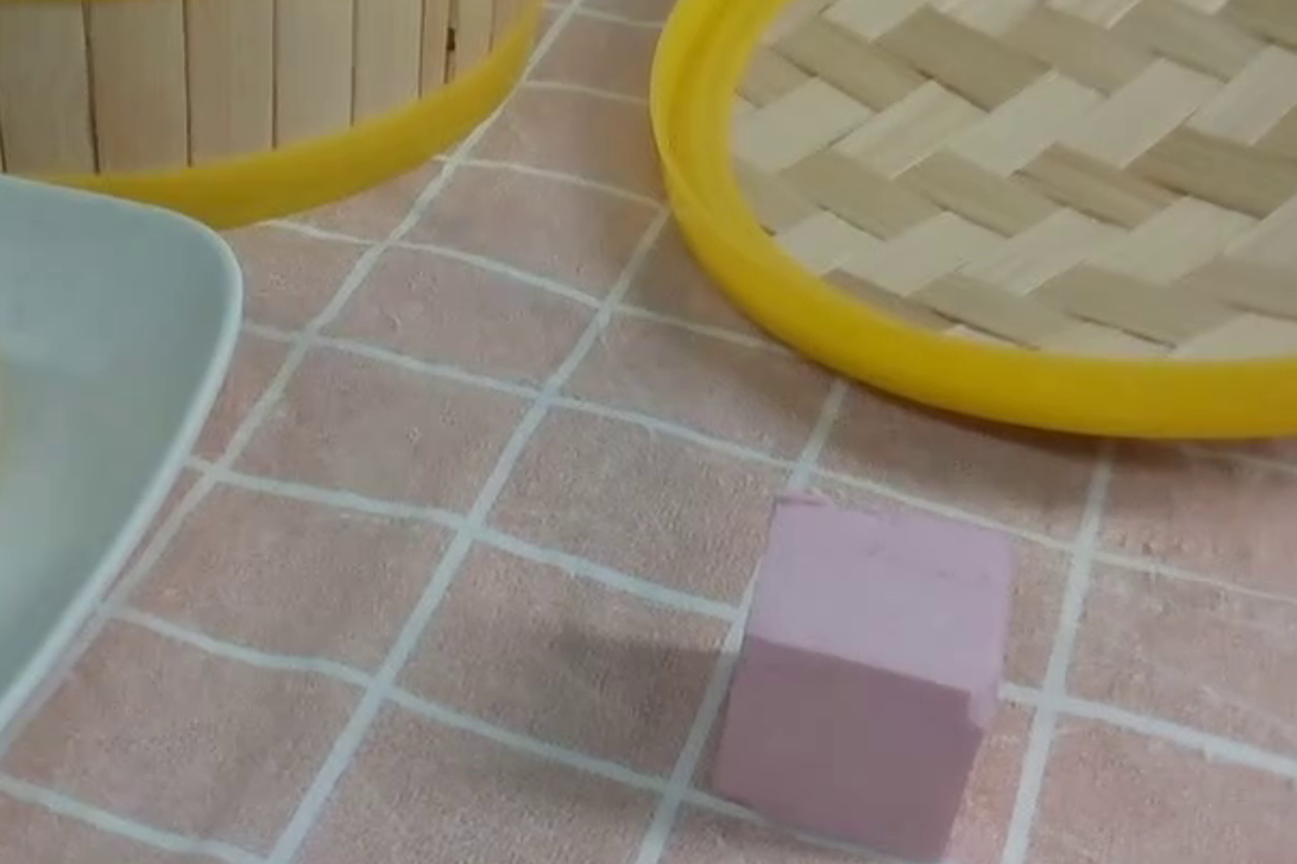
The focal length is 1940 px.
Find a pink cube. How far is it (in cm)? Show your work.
Location: (858, 717)
Opposite edges: (830, 837), (906, 516)
Apparent span = sqrt((906 - 830)^2 + (837 - 516)^2) = 330 px
True span: about 4.9 cm
Depth = focal length * true span / apparent span = 1940 * 4.9 / 330 = 28.8 cm
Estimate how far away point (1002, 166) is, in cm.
40.7
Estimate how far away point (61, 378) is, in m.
0.35
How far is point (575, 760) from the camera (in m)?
0.30
